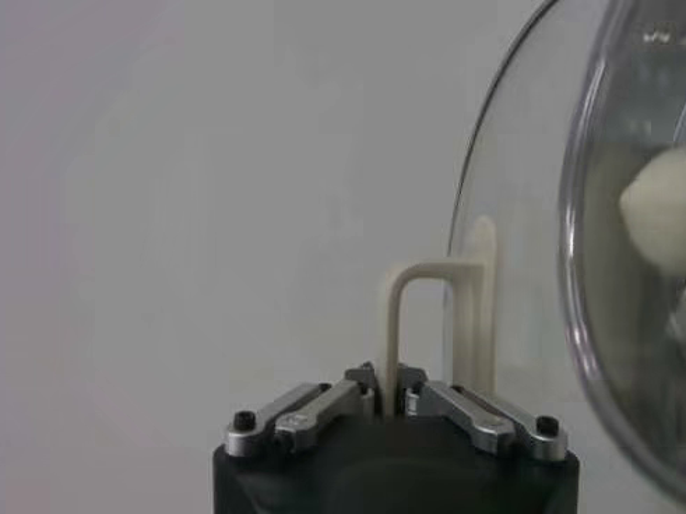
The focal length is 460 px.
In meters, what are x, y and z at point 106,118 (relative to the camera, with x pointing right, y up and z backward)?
(-0.270, 0.159, -0.537)

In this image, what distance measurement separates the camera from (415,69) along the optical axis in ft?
1.65

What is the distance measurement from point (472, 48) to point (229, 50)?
271 mm

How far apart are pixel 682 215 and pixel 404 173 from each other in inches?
12.08

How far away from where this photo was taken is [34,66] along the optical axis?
535 millimetres

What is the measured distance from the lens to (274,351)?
53.6cm

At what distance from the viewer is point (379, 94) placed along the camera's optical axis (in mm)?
515

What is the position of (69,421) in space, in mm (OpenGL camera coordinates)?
(-324, -195, -557)

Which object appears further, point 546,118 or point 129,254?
point 129,254

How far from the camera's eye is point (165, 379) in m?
0.55

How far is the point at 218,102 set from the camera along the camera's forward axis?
1.736 ft

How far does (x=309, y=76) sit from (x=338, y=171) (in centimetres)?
11.2

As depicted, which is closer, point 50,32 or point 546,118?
point 546,118

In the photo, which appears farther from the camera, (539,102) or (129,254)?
(129,254)

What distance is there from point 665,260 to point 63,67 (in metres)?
0.62

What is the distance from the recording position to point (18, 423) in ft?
1.83

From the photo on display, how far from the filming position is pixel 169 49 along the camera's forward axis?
529 mm

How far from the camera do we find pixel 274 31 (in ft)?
1.71

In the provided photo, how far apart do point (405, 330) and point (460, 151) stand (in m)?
0.21

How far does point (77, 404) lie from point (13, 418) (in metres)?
0.08

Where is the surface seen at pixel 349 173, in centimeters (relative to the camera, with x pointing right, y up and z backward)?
(0.9, 9.5, -52.7)
